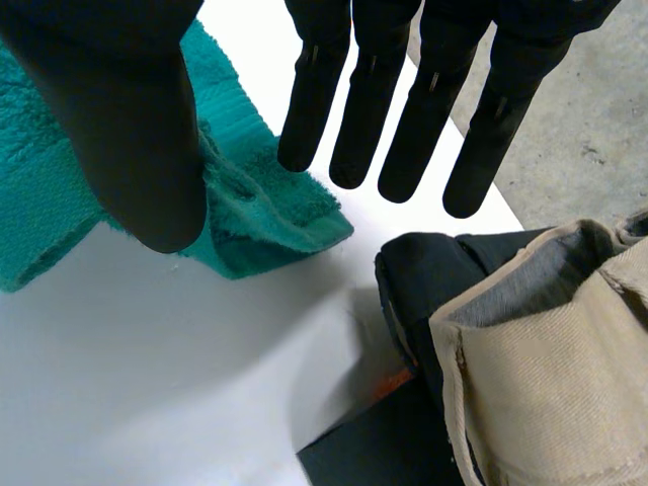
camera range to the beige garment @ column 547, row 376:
88 mm.
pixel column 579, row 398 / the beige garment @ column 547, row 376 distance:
8 mm.
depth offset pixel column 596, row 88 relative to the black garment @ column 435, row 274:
266 mm.
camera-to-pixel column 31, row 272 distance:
126 mm.
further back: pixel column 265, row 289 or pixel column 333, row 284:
Pixel column 333, row 284.
